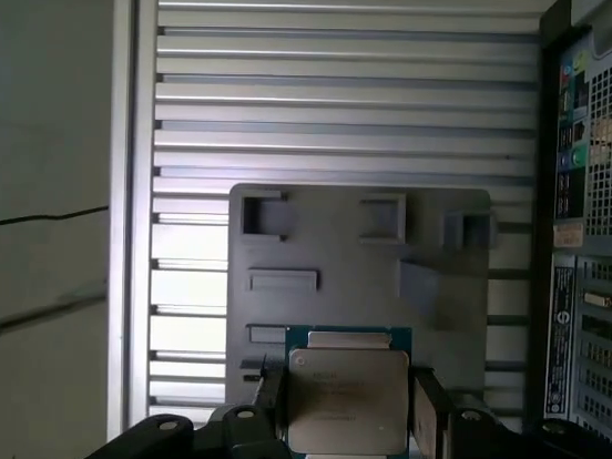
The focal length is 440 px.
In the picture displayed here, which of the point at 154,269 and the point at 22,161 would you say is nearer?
the point at 154,269

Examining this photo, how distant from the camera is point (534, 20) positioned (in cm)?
36.6

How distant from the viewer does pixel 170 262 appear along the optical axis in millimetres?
379

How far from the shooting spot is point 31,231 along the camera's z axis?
122.9cm

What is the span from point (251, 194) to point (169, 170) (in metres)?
0.093

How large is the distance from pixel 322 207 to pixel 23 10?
1.328m

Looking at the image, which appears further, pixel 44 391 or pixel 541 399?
pixel 44 391

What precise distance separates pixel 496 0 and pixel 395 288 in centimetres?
25.5

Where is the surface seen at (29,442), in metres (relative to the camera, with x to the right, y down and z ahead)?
(-0.797, 0.615, 1.235)

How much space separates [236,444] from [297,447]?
2.51 inches

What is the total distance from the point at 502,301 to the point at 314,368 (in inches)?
10.54

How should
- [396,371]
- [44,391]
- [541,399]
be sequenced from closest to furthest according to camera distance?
[396,371] < [541,399] < [44,391]

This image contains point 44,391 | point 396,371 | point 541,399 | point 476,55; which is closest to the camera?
point 396,371

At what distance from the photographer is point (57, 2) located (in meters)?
1.245

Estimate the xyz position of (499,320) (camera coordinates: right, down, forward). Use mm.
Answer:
(165, 78, 365)

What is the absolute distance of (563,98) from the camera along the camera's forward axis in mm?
335

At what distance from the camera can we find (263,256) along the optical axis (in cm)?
36.6

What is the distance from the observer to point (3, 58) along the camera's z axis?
1.247 m

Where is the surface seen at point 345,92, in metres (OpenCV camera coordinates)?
(0.033, -0.115, 0.374)

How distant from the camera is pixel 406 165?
1.216ft

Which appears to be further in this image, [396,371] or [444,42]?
[444,42]

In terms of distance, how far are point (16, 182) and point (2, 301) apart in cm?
33.6

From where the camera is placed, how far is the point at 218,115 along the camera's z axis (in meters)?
0.377
